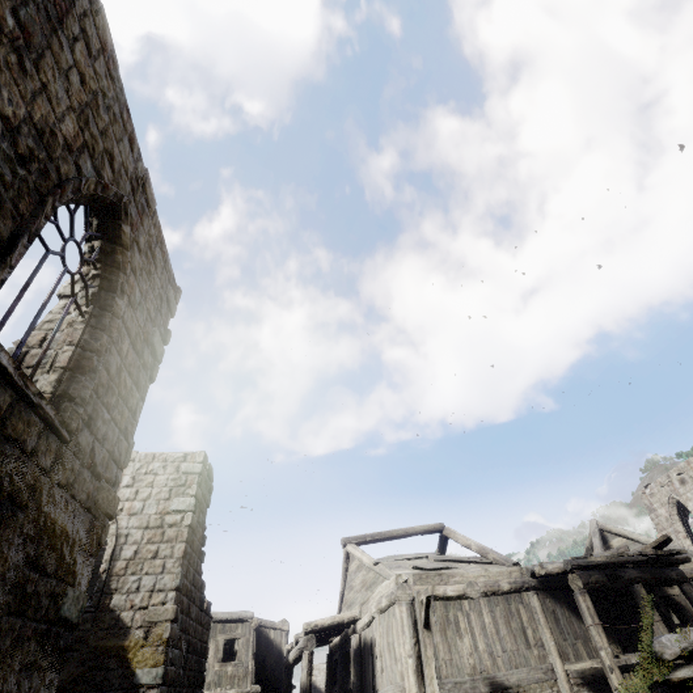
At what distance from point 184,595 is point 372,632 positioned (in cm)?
707

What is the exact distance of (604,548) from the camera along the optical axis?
71.9 feet

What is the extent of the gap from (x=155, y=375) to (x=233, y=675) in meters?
19.1

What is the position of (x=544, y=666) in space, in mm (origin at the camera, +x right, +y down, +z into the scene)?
(6266, 10086, 13004)

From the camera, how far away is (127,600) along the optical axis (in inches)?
453

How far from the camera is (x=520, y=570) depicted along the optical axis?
49.4 ft

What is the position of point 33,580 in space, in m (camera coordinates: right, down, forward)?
(-3.28, 2.47, 4.52)

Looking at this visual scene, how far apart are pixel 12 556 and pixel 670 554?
1798 cm

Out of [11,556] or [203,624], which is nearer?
[11,556]

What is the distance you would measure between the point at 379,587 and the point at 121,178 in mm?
15146

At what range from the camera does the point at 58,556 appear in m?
4.95

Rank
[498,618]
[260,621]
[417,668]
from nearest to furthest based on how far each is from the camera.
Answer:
[417,668]
[498,618]
[260,621]

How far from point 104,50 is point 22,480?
17.5ft

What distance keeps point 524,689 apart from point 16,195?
16759 mm

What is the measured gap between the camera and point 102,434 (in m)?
5.96

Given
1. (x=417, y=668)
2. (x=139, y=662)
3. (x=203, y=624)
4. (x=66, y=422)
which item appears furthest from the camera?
(x=203, y=624)

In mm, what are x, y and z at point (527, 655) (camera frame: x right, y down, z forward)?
(5787, 9853, 13152)

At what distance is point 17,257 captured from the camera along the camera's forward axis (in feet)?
13.3

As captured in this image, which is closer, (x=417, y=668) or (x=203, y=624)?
(x=417, y=668)

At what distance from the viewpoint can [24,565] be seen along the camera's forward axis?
4.35 metres

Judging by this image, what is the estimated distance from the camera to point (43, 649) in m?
4.74

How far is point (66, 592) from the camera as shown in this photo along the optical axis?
203 inches

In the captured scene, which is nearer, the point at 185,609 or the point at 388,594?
the point at 185,609
